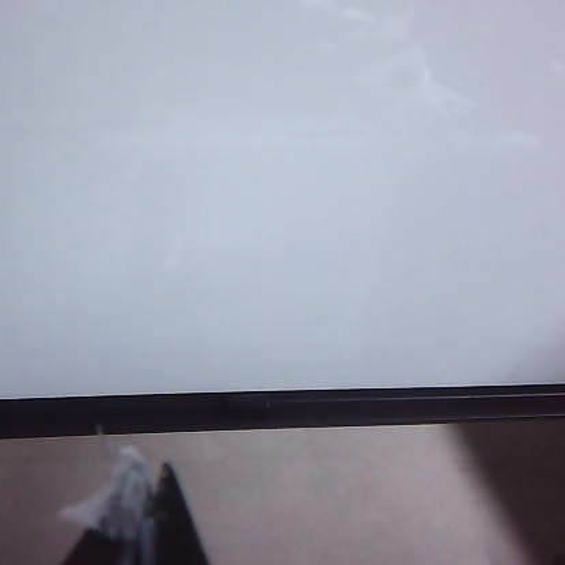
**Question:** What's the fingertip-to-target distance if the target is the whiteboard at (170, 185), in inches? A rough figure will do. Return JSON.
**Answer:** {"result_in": 12}

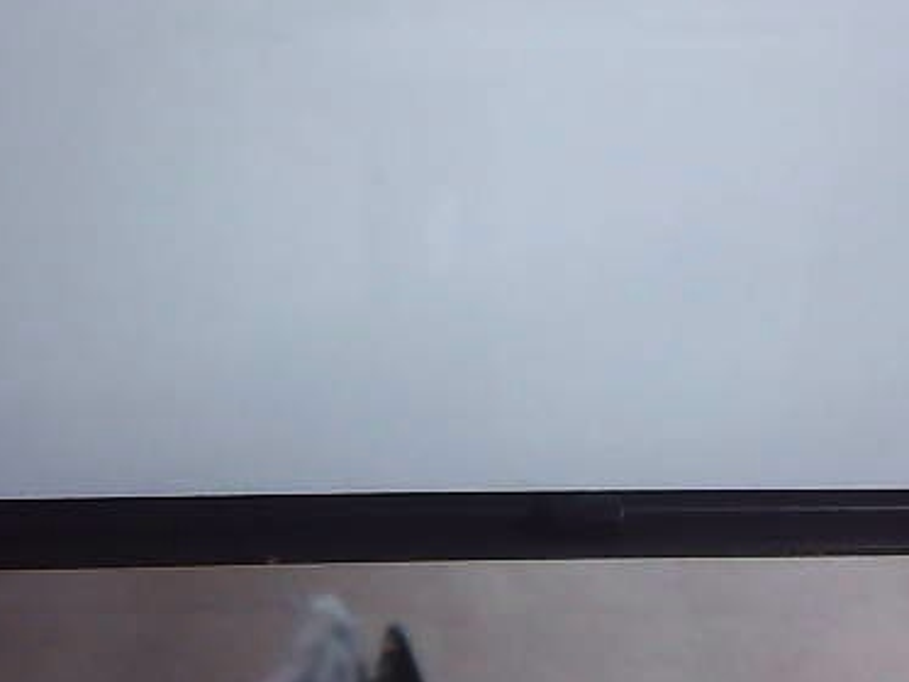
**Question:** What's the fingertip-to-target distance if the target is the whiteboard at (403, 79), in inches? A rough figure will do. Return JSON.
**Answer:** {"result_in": 12}

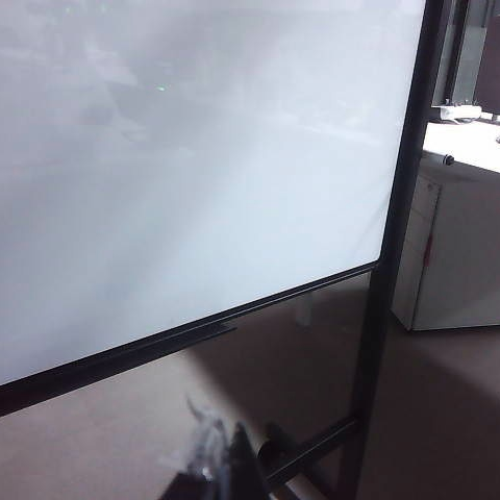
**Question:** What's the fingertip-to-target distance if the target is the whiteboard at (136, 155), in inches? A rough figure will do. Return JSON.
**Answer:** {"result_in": 15}

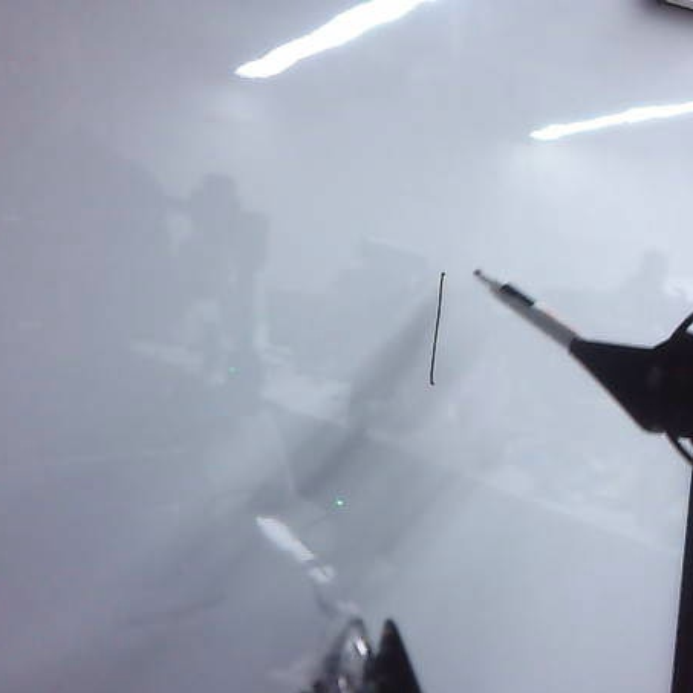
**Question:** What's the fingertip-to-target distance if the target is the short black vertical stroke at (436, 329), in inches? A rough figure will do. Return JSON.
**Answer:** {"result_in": 17}

